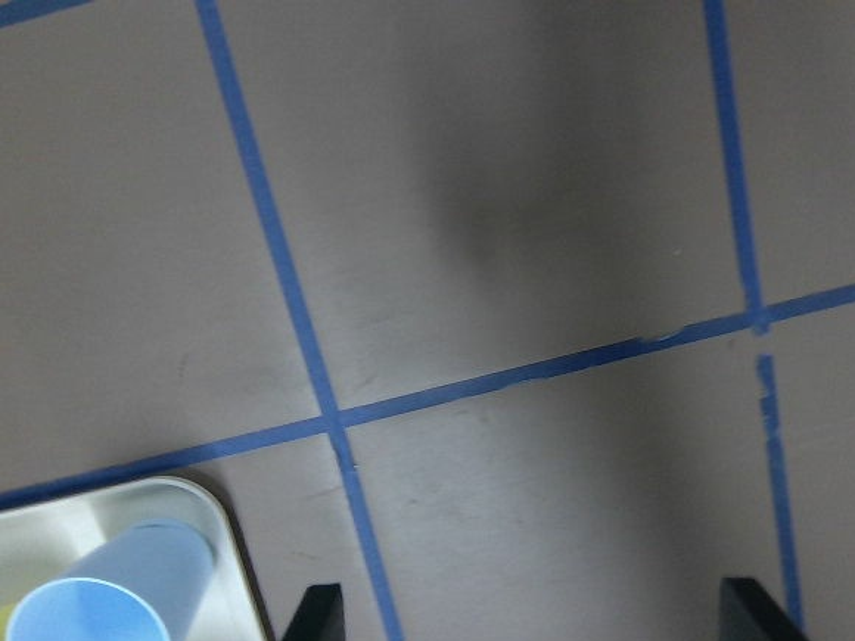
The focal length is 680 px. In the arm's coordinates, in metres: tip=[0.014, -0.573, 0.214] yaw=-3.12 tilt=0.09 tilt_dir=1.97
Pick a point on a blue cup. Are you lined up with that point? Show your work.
Blue cup: pixel (96, 637)
Where the gripper would land: (487, 381)
Gap right in the image ≈ -0.203 m
Gap up in the image ≈ -0.115 m
Image right, in the arm's axes = (cos(yaw), sin(yaw)) = (cos(-3.12), sin(-3.12)) = (-1.000, -0.022)
Image up, in the arm's axes = (-sin(yaw), cos(yaw)) = (0.022, -1.000)
Move = gap right × image right + gap up × image up = -0.203 × (-1.000, -0.022) + (-0.115) × (0.022, -1.000) = (0.200, 0.119) m
Target = tip + move = (0.014, -0.573) + (0.200, 0.119) = (0.214, -0.454) m
Length of the move = √(0.200² + 0.119²) = 0.233 m
Lined up (within 0.02 m)? 0.233 ≥ 0.02, so no
